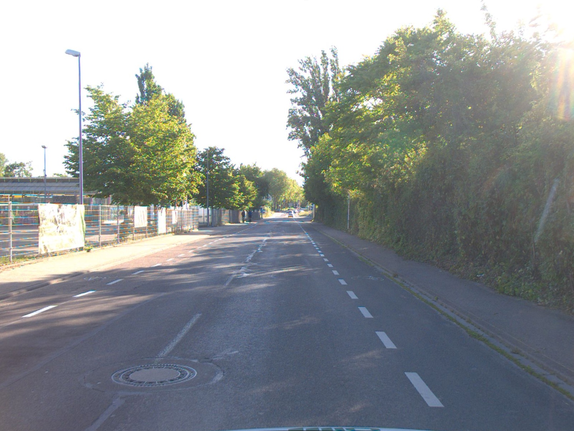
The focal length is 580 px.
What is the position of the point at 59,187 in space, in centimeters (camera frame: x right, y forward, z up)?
(-2746, 7077, 326)

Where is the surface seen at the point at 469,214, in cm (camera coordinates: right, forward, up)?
(452, 1420, 3)

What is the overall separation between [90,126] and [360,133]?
46.5 feet

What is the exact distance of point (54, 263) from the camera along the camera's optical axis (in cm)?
1676

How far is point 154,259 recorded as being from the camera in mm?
18366

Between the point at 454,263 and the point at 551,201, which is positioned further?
the point at 454,263

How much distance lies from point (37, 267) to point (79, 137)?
42.0 feet

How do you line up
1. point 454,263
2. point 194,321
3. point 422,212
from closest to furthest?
point 194,321 < point 454,263 < point 422,212

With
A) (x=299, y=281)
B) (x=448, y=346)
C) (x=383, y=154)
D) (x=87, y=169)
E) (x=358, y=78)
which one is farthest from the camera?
(x=87, y=169)

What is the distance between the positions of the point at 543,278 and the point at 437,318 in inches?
107

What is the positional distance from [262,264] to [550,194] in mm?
8257

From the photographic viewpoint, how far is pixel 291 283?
12031 millimetres

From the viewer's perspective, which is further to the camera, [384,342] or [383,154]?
[383,154]

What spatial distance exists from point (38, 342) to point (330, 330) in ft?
11.3

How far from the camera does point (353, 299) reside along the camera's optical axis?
9950mm

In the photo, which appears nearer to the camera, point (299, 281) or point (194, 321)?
point (194, 321)

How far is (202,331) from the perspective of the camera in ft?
23.8

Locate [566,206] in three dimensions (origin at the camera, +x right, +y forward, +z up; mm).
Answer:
(4323, 8850, 128)

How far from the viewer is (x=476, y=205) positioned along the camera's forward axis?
14142mm

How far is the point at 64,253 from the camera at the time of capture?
21.2 m

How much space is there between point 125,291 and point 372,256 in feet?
33.1

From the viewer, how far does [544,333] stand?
23.2 feet

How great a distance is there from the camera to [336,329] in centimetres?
738
